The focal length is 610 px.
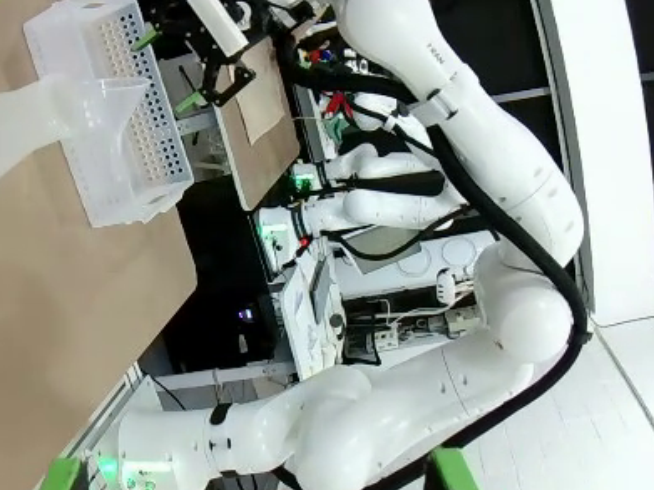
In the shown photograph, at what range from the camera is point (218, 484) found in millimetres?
2987

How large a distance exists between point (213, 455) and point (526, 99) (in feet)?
15.240

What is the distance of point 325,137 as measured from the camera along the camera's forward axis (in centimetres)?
418.8

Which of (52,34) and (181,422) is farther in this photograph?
(181,422)

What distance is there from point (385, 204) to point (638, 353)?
340.2cm

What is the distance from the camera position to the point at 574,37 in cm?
429.3

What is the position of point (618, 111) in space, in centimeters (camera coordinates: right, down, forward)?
(235.8, -110.7, 444.0)

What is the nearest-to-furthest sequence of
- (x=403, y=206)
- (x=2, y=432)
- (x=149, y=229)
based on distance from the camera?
(x=2, y=432), (x=149, y=229), (x=403, y=206)

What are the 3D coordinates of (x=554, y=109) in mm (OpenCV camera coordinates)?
(1916, -1152, 4771)

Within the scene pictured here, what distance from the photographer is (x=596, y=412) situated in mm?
3730

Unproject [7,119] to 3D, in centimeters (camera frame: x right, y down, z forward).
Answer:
(-20.8, -8.7, 35.6)

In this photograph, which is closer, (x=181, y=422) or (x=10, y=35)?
(x=10, y=35)

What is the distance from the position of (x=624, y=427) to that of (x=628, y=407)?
0.733 feet

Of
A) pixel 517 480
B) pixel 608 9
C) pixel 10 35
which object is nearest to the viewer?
pixel 10 35

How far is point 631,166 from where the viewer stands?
4574 mm

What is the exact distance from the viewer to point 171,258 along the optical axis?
91.1cm

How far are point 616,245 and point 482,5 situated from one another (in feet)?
7.430

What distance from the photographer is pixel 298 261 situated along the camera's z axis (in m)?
2.200

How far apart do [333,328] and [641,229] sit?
3.440m

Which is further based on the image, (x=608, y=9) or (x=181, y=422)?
(x=608, y=9)

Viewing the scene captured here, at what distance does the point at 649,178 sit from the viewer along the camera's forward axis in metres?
4.575

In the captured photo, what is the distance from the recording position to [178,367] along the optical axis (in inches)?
108.44

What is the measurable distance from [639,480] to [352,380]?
3.074 meters
